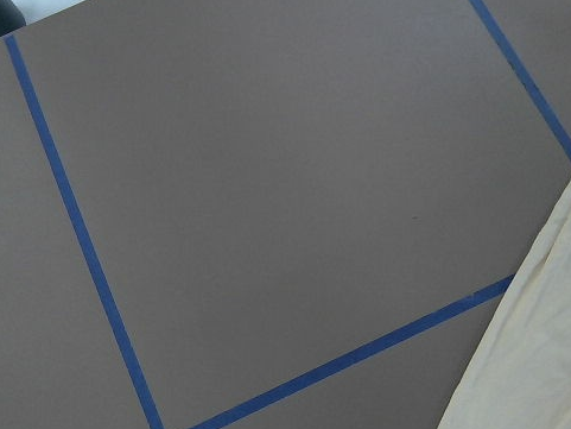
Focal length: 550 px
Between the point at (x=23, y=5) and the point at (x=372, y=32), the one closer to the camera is the point at (x=372, y=32).
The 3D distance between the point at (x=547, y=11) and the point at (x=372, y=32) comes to 15.7cm.
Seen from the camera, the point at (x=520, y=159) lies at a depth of 46.6cm.
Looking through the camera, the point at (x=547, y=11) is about 50.1cm away.
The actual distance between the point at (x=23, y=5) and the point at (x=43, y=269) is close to 36.0cm.
